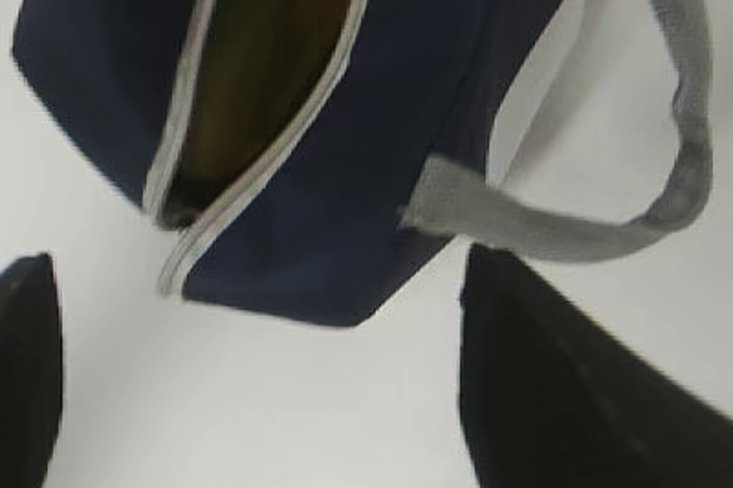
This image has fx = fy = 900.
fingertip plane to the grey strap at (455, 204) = 0.112 metres
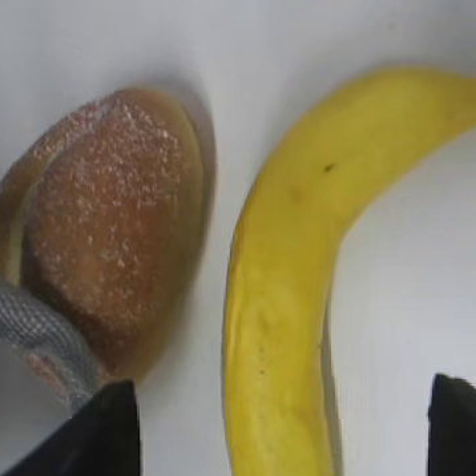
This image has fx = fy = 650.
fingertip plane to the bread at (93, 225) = 0.095 metres
